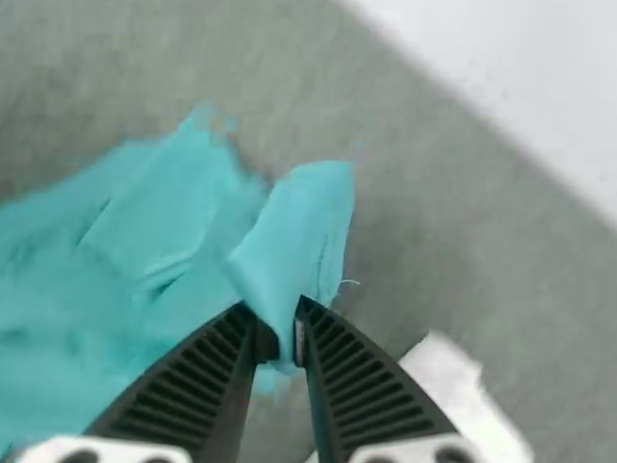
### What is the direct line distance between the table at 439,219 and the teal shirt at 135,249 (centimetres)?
They're about 24.8 centimetres apart.

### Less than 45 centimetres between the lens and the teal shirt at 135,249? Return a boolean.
True

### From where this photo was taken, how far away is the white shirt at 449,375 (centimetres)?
It's 34.1 centimetres away.

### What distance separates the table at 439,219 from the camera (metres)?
I'd estimate 0.399 metres.

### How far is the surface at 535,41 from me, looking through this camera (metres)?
0.382 metres, roughly.

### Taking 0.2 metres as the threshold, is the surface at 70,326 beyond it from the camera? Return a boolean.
True

